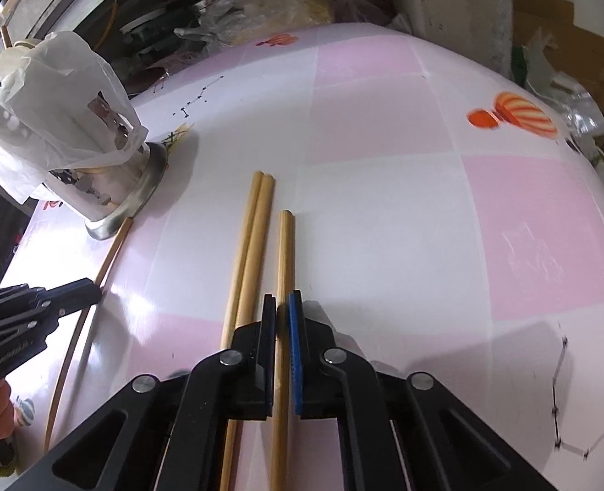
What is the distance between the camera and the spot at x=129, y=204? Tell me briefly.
Close to 21.1 cm.
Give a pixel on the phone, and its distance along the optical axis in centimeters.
I can't see the phone here.
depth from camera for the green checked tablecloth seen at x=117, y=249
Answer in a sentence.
This image doesn't seem to have a green checked tablecloth in it.
